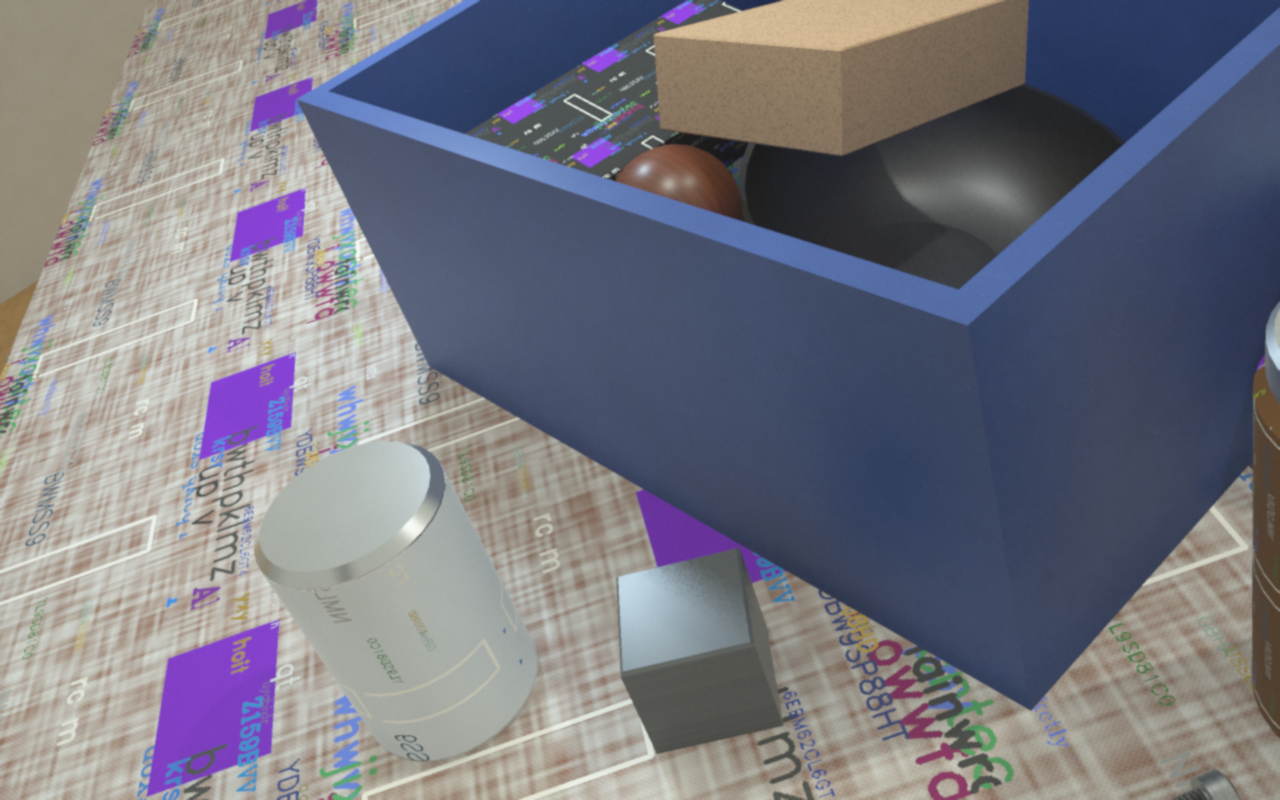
the box at 837,69 z distance from camera	483 millimetres
real distance the box at 837,69 to the block at 696,652	224 millimetres
the spot at 1215,99 depth estimate	390 millimetres
the spot at 1225,262 z-depth	428 millimetres
